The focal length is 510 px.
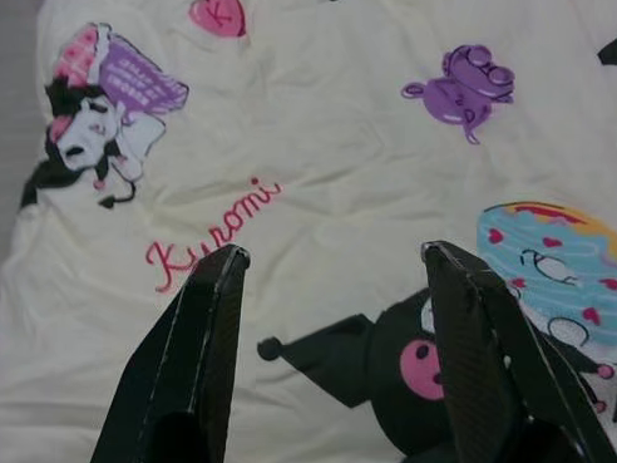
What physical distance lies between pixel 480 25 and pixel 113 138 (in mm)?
393

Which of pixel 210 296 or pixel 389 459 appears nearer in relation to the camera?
pixel 210 296

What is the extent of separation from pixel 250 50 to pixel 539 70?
29.3cm

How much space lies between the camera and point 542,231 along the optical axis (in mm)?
421

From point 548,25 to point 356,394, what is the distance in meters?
0.417

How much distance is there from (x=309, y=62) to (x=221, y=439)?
49.1cm

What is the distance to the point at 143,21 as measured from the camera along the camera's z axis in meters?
0.565

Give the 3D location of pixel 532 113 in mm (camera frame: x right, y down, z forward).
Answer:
(209, -110, 479)

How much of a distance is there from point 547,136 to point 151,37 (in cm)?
41.9

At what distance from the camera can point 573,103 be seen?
48.0 cm

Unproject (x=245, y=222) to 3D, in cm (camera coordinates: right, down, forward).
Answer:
(-5.5, -0.7, 45.2)

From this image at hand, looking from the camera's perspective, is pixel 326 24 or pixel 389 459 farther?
pixel 326 24

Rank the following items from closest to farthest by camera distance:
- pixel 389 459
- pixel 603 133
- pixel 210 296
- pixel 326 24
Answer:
pixel 210 296, pixel 389 459, pixel 603 133, pixel 326 24

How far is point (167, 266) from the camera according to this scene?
1.442 ft

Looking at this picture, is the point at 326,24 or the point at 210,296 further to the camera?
the point at 326,24

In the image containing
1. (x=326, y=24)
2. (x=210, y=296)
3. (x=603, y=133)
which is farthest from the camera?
(x=326, y=24)

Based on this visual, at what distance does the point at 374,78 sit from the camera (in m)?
0.513

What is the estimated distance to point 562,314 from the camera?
38.6 cm

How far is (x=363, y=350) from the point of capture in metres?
0.381

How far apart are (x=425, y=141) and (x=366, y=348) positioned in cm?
20.4

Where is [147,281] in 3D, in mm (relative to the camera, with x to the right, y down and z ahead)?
(-136, 43, 436)

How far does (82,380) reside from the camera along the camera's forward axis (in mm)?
404

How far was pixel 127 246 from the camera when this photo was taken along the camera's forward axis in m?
0.455
